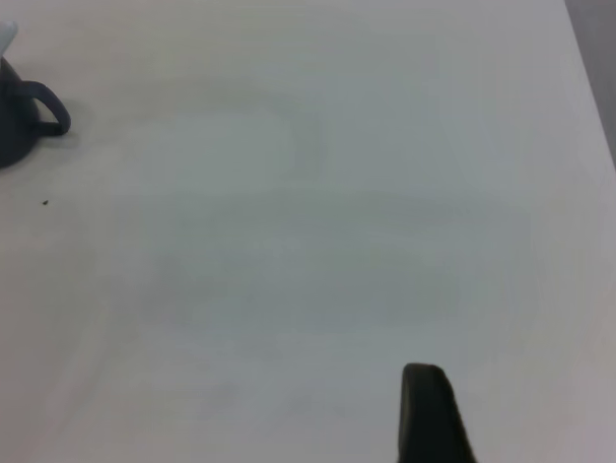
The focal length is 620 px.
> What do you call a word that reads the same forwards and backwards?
A palindrome
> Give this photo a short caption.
Mostly bare pale tabletop seen from a gripper camera
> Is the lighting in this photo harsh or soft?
Soft and even
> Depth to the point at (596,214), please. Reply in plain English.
From the lens, the point at (596,214) is about 0.552 meters away.
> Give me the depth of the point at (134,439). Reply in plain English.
The distance between the lens and the point at (134,439) is 0.447 meters.
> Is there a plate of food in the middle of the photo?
No, there is no plate of food there.
